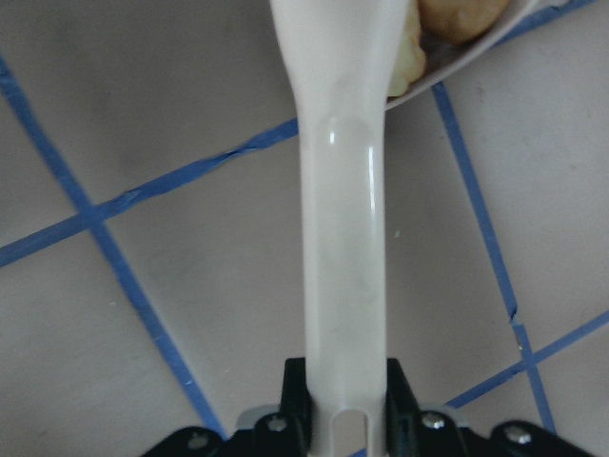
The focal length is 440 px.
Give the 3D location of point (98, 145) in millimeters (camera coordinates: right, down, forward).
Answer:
(-120, -49, 254)

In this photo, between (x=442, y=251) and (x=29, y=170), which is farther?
(x=442, y=251)

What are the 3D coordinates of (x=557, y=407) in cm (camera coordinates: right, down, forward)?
(20.8, 14.8, 36.6)

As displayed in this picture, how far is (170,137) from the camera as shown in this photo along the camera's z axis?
0.859 ft

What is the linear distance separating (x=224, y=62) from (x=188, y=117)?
0.038 m

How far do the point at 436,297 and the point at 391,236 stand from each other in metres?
0.060

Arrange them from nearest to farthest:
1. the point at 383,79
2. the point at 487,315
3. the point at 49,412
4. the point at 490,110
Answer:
1. the point at 383,79
2. the point at 49,412
3. the point at 490,110
4. the point at 487,315

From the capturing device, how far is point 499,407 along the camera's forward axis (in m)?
0.352

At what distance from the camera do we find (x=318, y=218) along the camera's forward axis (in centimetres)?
12.6

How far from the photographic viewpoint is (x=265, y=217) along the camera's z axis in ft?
0.933

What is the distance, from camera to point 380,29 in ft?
0.386

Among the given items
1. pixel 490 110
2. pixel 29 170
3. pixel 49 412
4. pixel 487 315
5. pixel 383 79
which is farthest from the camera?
pixel 487 315

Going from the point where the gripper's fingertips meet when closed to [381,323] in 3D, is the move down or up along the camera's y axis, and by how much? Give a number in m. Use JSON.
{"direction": "up", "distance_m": 0.030}

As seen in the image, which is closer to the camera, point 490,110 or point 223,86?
point 223,86

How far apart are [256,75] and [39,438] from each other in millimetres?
264

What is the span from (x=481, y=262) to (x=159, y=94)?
0.813ft

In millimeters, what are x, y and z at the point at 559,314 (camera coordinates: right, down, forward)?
(200, 67, 350)

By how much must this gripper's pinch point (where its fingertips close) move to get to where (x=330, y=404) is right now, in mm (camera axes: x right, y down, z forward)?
(-5, -6, -29)

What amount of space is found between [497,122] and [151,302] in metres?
0.262

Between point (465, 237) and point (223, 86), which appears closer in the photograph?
point (223, 86)

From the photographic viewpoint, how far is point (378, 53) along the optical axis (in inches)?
4.68

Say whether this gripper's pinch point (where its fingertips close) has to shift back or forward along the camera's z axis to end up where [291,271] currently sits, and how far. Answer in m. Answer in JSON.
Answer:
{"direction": "forward", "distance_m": 0.134}

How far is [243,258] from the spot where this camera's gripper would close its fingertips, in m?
0.142

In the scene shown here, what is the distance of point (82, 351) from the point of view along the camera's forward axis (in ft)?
0.897

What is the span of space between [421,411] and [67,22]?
0.842 ft

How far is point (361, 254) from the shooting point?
126mm

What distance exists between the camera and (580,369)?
36.5 centimetres
